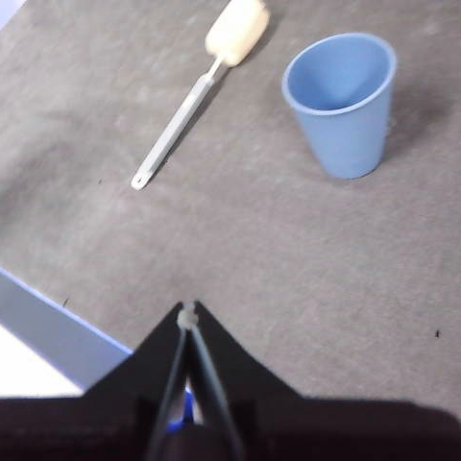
Test item: indicate whether the cup is located left or right of the gripper. Use a full sentence.
To center on the cup, the arm must translate right.
The cup: still ahead of the fingertips after they advance 70 cm in the direction they face? Write 1 for yes and 0 for no.
0
Based on the hand-eye camera, up or down to aim at the cup? Use a full sentence.
To face the cup head-on, the arm should shift in its camera frame up.
